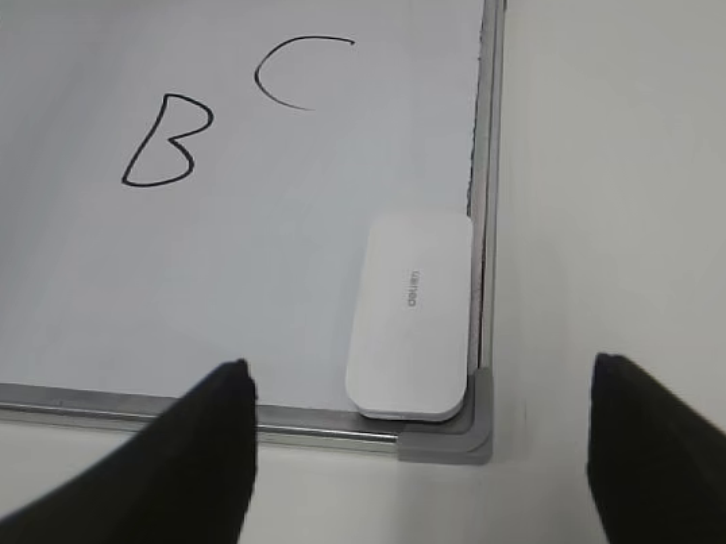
Query: Tell me the distance between the camera and the eraser.
(A) 207 mm
(B) 625 mm
(C) 360 mm
Result: C
Query: how wide the eraser is?
(A) 63 mm
(B) 32 mm
(C) 44 mm
Result: A
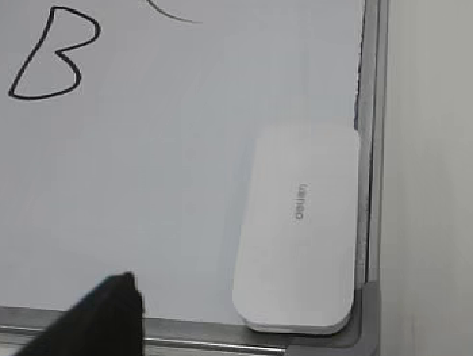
Query: Tell me the distance between the camera and the eraser.
(A) 78 mm
(B) 360 mm
(C) 168 mm
Result: B
